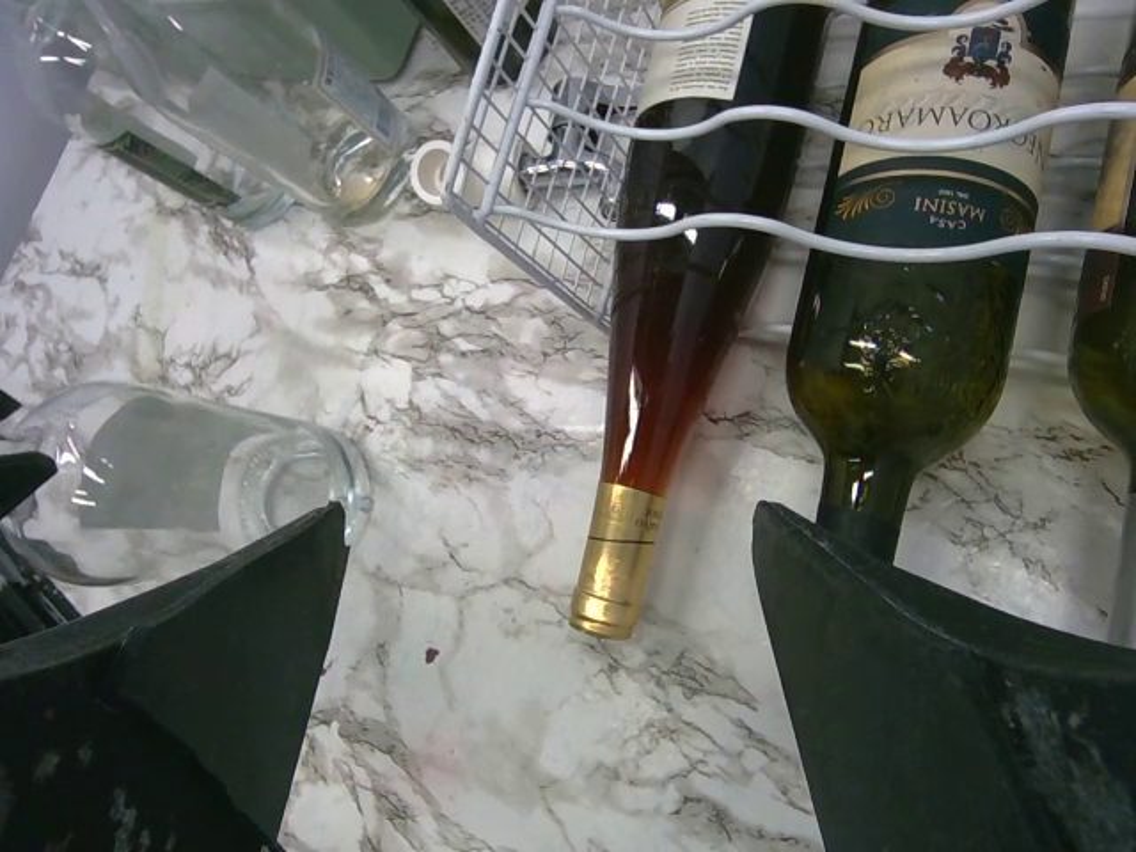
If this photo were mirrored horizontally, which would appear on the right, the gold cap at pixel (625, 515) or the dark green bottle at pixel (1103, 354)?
the gold cap
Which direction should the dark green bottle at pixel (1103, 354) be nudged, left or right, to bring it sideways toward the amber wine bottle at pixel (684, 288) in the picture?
left
